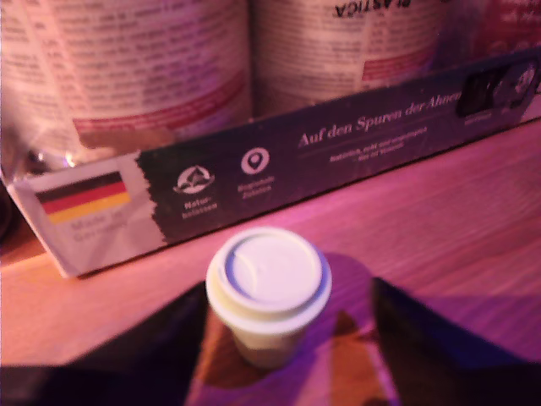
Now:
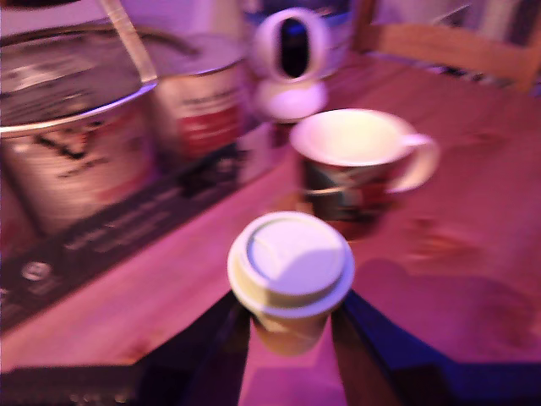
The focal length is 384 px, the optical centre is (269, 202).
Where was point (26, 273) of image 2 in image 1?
[244, 160]
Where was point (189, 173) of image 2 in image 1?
[484, 75]
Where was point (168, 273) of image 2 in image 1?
[417, 220]
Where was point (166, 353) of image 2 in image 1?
on the gripper
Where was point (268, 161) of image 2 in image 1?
out of view
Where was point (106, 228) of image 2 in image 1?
[354, 126]
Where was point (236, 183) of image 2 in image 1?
[515, 119]
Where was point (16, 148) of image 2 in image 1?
out of view
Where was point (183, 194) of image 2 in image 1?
[457, 107]
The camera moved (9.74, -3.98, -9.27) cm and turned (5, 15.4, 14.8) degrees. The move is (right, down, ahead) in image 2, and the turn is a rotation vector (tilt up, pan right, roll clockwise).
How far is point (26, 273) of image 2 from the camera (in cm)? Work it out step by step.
Same point in image 1: (244, 160)
Lens distortion: small
Corrected for the turn = (244, 160) rotated by (-5, -15.4, -14.8) degrees = (131, 214)
Shift in x = 131 - 26 = 105 px
Pixels from centre = 131 - 269 = -138 px
Depth = (focal length · move right - pixels from centre · move ahead) / shift = (384 · 9.74 - (-138) · (-9.27)) / 105 = (3740.16 - 1279.26) / 105 = 2460.9 / 105 = 23.4 cm
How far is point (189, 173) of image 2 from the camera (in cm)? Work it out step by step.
Same point in image 1: (484, 75)
Lens distortion: small
Corrected for the turn = (484, 75) rotated by (-5, -15.4, -14.8) degrees = (331, 89)
Shift in x = 331 - 189 = 142 px
Pixels from centre = 331 - 269 = 62 px
Depth = (focal length · move right - pixels from centre · move ahead) / shift = (384 · 9.74 - 62 · (-9.27)) / 142 = (3740.16 - (-574.74)) / 142 = 4314.9 / 142 = 30.4 cm
